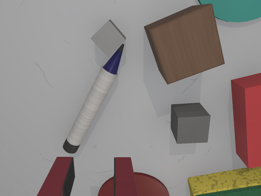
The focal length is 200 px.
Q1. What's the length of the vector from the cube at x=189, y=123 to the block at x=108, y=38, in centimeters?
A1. roughly 10.6 cm

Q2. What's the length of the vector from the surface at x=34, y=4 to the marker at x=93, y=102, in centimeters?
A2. roughly 10.2 cm

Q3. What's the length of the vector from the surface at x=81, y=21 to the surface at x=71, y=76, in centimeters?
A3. roughly 5.4 cm

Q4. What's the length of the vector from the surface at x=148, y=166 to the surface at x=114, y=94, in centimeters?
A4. roughly 10.2 cm

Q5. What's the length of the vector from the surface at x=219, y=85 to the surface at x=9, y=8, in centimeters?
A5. roughly 21.1 cm

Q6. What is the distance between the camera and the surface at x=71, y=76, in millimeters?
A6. roughly 197 mm

